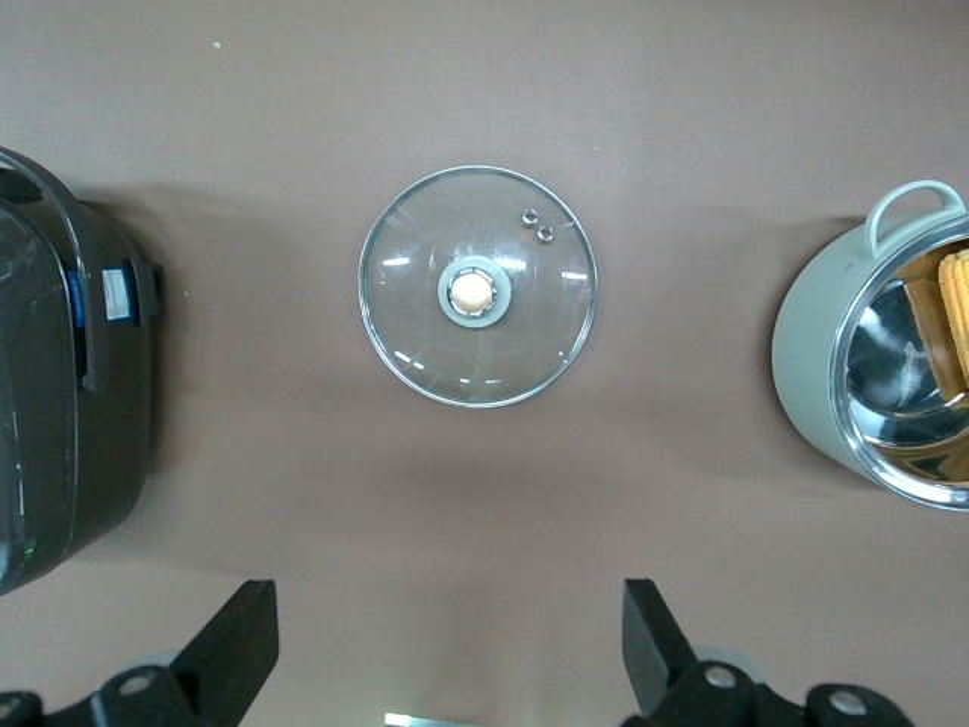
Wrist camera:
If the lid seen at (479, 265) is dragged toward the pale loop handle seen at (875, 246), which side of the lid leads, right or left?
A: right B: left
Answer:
A: right
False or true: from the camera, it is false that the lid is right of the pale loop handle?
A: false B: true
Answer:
B: true
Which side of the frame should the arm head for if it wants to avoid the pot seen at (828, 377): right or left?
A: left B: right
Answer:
A: left
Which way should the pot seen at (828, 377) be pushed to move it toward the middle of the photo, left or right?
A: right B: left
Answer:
B: left
